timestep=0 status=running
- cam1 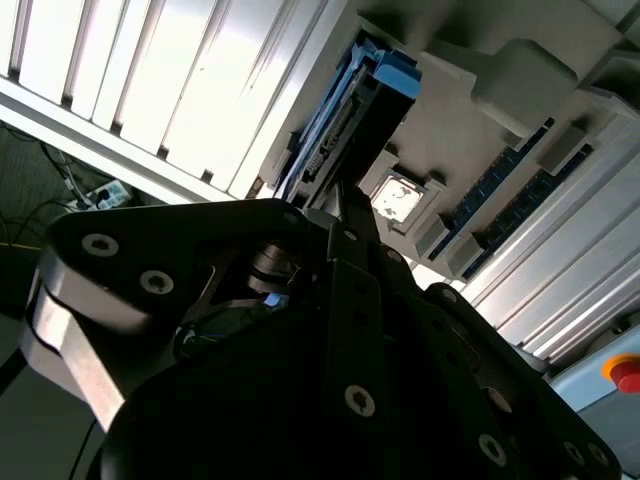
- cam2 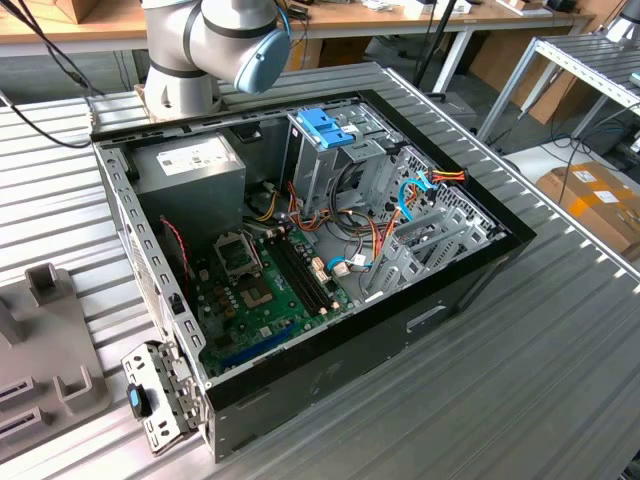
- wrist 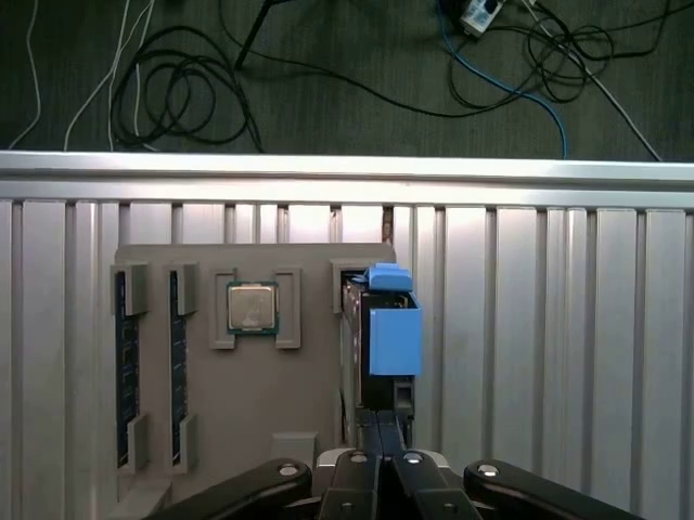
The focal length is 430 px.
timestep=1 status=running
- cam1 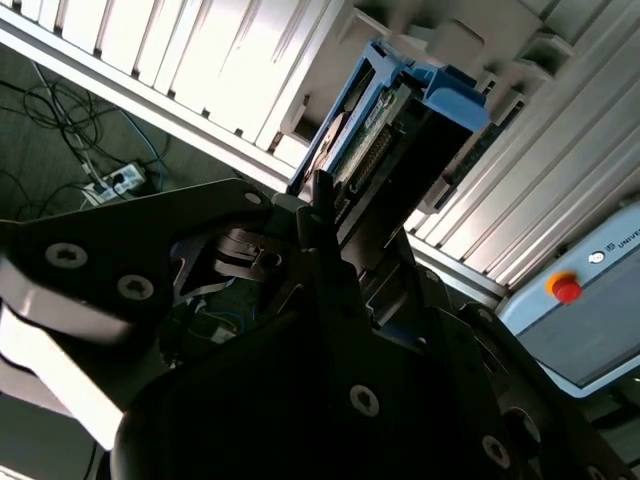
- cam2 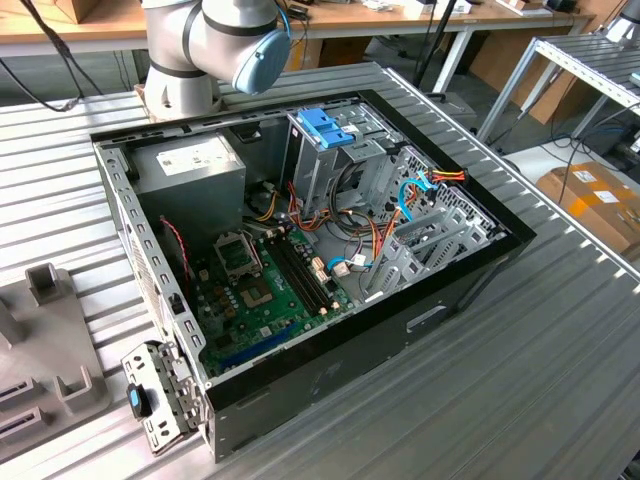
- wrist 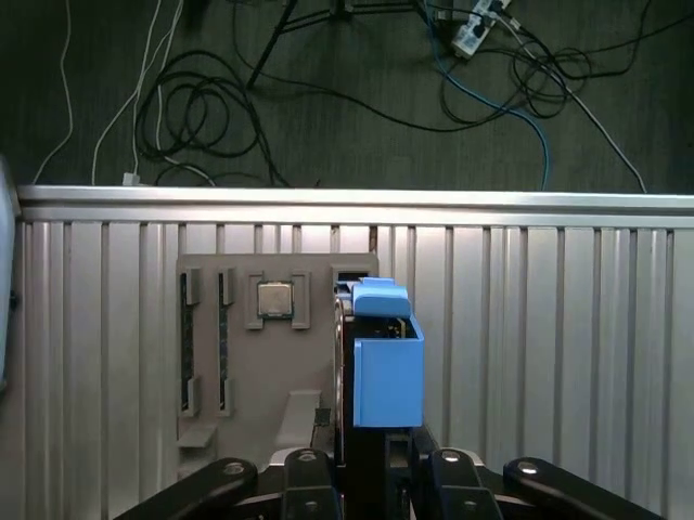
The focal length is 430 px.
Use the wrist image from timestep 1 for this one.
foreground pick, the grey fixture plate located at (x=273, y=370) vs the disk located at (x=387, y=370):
the disk
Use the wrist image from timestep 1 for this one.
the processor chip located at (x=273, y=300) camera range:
42.7 cm
